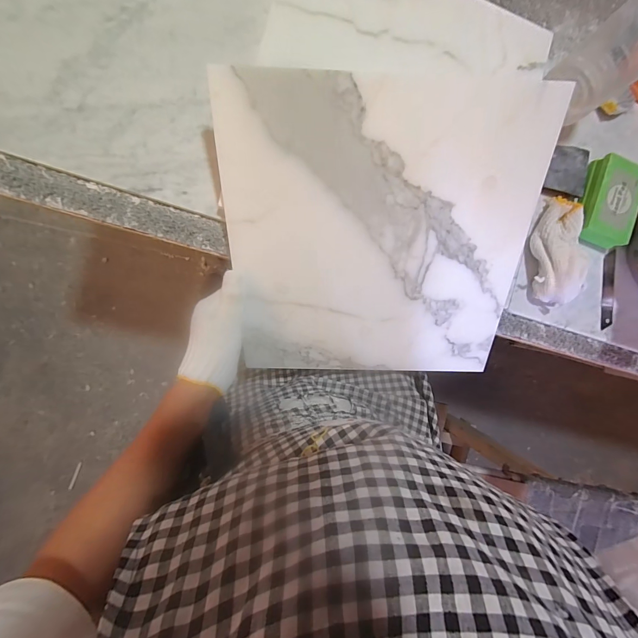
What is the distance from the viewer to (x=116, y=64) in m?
0.351

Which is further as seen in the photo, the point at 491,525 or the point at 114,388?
the point at 114,388

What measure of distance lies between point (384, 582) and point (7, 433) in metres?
1.361

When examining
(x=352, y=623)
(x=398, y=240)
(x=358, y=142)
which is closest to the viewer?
(x=352, y=623)

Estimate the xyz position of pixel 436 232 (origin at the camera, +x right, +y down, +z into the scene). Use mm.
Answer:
(120, -87, 339)

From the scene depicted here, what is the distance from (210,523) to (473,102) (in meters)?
0.366

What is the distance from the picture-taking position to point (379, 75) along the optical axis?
28.3cm

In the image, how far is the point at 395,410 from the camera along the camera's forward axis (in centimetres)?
43.3

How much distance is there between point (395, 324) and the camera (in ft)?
1.284

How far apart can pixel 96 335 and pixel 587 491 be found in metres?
1.276

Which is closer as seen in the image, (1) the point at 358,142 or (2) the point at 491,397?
(1) the point at 358,142

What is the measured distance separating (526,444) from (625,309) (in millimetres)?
1022

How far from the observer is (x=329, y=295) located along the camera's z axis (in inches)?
14.83

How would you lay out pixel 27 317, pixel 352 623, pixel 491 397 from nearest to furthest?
pixel 352 623 < pixel 27 317 < pixel 491 397

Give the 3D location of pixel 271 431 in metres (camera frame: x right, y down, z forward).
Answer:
(-0.046, 0.114, 0.342)

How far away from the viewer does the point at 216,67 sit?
11.12 inches

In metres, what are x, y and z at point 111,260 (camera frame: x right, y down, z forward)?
(-0.622, -0.175, 1.071)

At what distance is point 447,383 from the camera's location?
1.250 meters

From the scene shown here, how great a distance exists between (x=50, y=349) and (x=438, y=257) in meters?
1.154

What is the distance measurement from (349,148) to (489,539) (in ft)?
1.002

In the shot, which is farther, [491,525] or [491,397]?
[491,397]

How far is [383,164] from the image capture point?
1.019ft

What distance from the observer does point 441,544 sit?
15.0cm
